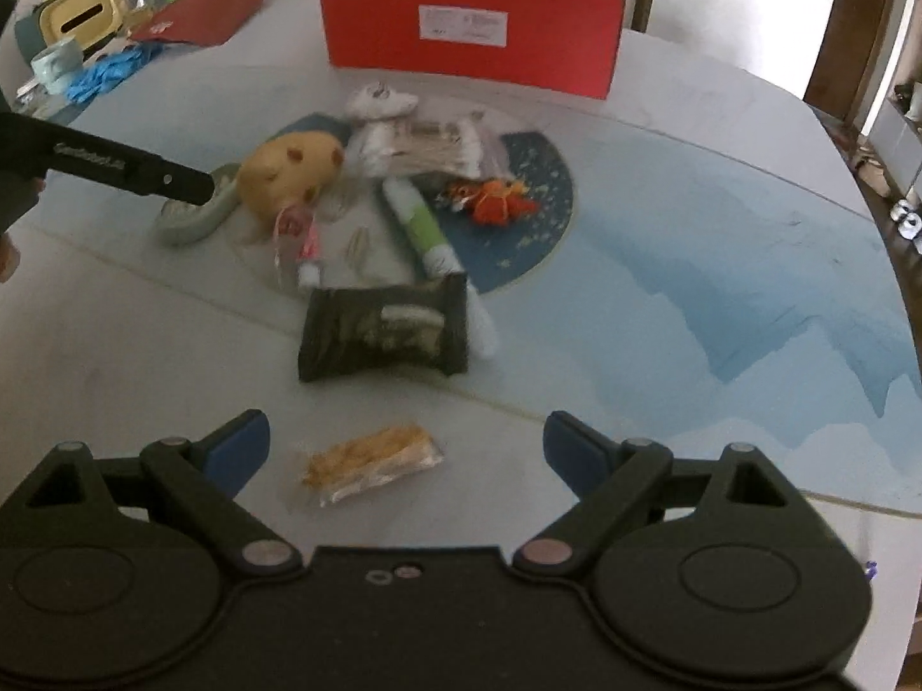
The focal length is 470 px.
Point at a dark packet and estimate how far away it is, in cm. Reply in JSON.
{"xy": [357, 328], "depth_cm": 21.1}
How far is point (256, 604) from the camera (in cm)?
4.6
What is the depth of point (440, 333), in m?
0.21
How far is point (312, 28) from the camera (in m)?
0.54
